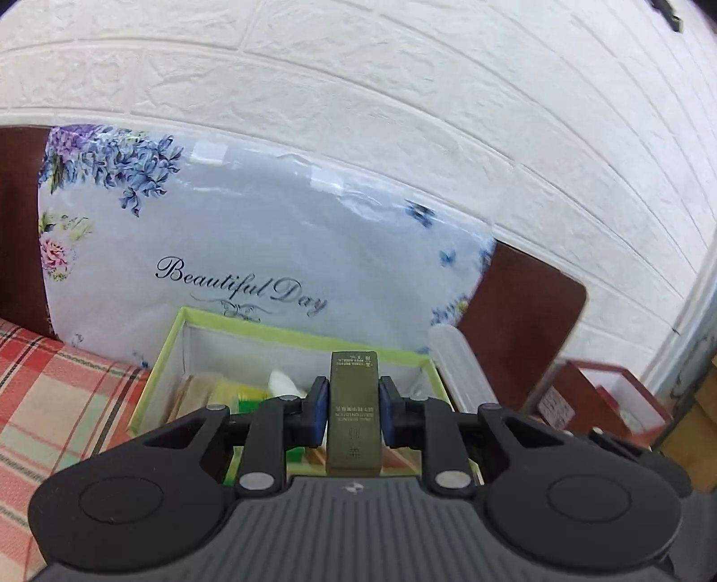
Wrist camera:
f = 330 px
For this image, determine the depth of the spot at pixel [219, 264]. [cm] Approximately 29.0 cm.
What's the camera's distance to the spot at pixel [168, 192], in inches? Around 9.8 in.
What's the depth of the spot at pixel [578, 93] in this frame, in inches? Looks like 10.6 in.
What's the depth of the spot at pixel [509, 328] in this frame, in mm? Roughly 391 mm.
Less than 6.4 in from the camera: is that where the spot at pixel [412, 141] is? Nope.
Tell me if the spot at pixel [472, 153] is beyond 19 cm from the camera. Yep.
